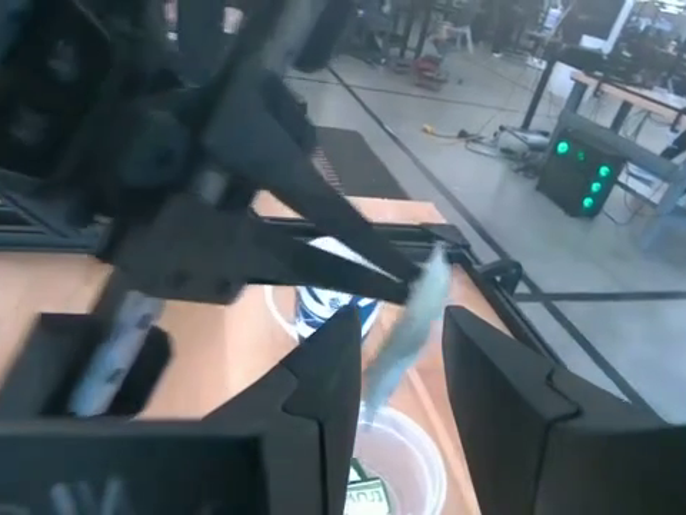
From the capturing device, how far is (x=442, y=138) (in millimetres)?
4125

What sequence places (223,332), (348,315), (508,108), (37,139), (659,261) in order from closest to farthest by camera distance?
(348,315), (37,139), (223,332), (659,261), (508,108)

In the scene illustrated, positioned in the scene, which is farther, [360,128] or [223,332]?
[360,128]

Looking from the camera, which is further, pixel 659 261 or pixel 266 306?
pixel 659 261

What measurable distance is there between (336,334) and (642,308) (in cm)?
272.8

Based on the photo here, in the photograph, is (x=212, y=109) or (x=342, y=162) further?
(x=342, y=162)

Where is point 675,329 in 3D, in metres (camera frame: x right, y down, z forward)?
(1.633, 0.355, 2.208)

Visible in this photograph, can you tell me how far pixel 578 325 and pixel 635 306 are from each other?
48.0 centimetres

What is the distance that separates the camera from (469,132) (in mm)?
4136

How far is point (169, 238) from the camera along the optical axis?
13.4 centimetres

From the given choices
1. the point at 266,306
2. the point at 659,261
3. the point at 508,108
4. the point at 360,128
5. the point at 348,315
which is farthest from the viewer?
the point at 508,108

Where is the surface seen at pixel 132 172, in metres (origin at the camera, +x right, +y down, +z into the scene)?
(-0.061, -0.025, 0.137)

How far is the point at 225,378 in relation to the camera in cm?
42.3

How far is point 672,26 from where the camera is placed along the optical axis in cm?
313.9

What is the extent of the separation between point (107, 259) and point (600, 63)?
410.4cm

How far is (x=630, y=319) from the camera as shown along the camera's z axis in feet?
7.26

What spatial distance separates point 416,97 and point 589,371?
340.6 cm

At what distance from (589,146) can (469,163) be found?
2.972ft

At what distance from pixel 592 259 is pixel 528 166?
1.34 metres

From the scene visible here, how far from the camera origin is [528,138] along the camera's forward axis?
12.866 ft

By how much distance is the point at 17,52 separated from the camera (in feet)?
0.36

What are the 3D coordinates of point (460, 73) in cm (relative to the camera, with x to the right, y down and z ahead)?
(117.1, -182.2, 454.4)

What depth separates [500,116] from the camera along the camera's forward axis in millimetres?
4387
